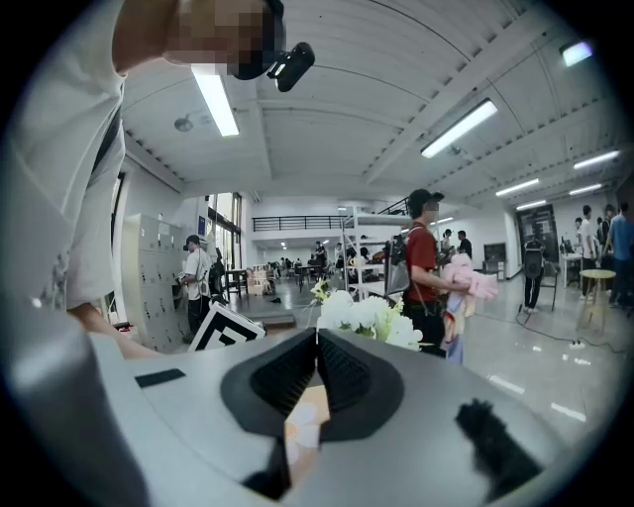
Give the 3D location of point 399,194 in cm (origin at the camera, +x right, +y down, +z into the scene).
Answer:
(193.6, -143.3, 319.9)

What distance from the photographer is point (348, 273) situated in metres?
2.91

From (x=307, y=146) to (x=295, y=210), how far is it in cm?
333.8

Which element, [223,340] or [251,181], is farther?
[251,181]

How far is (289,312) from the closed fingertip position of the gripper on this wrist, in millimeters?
3064

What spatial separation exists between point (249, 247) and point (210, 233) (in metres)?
2.50

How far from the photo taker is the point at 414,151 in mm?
2047

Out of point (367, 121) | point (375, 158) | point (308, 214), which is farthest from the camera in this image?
point (308, 214)

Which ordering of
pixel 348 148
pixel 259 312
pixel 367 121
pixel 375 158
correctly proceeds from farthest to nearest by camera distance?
pixel 259 312 → pixel 375 158 → pixel 348 148 → pixel 367 121

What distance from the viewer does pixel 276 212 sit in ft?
17.11

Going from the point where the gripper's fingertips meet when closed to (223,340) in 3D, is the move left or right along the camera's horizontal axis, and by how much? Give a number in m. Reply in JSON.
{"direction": "left", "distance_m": 0.099}

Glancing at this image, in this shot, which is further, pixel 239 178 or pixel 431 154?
pixel 239 178

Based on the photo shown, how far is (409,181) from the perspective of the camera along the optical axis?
3.16m

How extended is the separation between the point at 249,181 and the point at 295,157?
1020mm

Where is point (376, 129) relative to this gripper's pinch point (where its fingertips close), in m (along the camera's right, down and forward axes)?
(0.824, -1.823, 1.566)

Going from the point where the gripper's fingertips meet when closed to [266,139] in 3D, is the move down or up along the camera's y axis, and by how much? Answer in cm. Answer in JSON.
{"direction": "up", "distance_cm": 170.4}

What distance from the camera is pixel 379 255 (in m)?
2.72

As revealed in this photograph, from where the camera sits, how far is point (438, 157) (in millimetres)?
2111

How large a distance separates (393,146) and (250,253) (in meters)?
5.51

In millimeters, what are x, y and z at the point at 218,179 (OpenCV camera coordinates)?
(-2011, -1487, 2472)

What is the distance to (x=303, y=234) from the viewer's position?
210.57 inches

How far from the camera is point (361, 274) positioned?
7.438ft

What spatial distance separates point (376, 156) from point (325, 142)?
1.01 metres

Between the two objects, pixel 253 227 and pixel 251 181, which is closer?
pixel 251 181

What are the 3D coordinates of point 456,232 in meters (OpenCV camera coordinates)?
(4.855, -0.777, 4.170)

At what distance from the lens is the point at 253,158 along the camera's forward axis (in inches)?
85.74

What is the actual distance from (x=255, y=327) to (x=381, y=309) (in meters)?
0.18
